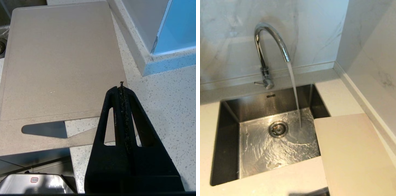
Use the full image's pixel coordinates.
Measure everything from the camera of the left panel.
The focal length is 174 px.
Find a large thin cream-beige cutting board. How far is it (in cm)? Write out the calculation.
Pixel: (59, 62)
Edge pixels: (0, 82), (124, 72)
Size in pixels = √((124 − 0)² + (82 − 72)²) = 124 px
True size ≈ 25.1 cm
Depth = focal length × true size / size in pixels = 174 × 25.1 / 124 = 35.2 cm
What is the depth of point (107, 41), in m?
0.387
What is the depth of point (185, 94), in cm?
32.7
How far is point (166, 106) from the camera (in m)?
0.316
